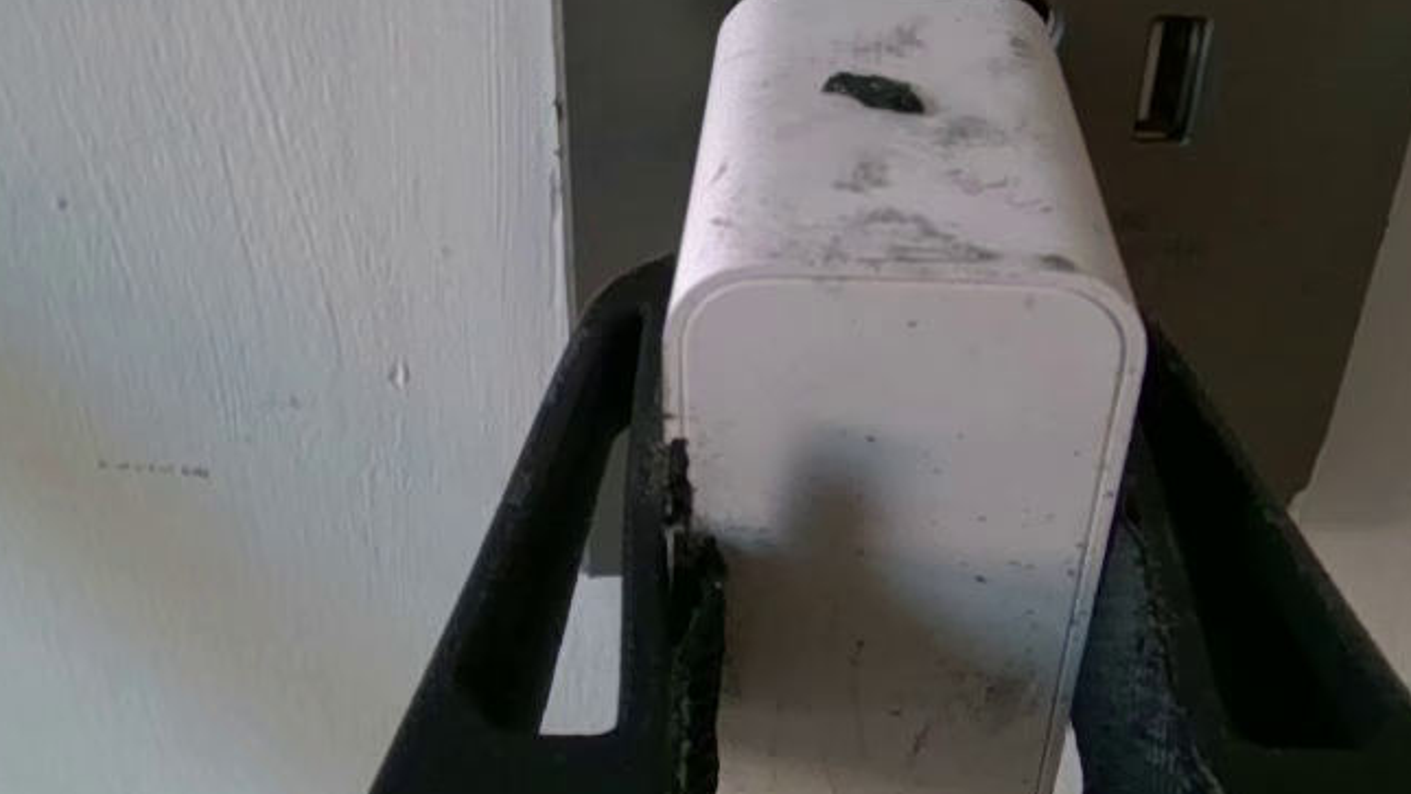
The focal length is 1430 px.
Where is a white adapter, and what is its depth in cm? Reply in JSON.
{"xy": [902, 324], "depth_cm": 8.8}
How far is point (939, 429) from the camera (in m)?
0.092
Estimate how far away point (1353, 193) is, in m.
0.151
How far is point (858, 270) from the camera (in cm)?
8.7
